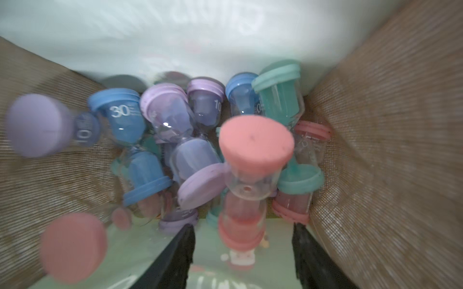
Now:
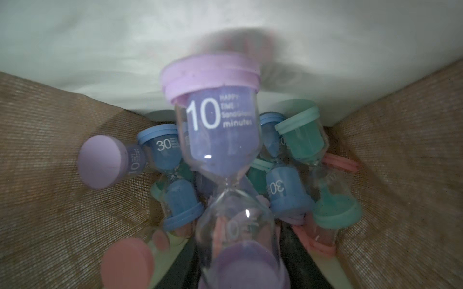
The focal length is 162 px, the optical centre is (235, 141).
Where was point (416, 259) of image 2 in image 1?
[380, 216]
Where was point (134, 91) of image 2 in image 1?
[71, 39]
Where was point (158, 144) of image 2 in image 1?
[113, 109]
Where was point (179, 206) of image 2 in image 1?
[141, 180]
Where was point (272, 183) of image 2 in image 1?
hidden
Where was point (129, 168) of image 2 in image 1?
[75, 136]
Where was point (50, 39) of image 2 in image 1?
out of view
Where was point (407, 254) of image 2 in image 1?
[371, 214]
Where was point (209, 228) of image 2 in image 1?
moved
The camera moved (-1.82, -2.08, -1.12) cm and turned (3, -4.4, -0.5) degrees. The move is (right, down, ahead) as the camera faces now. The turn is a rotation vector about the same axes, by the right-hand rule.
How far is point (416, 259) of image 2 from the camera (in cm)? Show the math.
Same point in image 1: (380, 216)
Lens distortion: small, but non-square pixels can throw off triangulation
Depth: about 10.8 cm
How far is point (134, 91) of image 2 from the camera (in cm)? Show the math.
Same point in image 1: (71, 39)
Lens distortion: small, but non-square pixels can throw off triangulation
Depth: about 12.7 cm
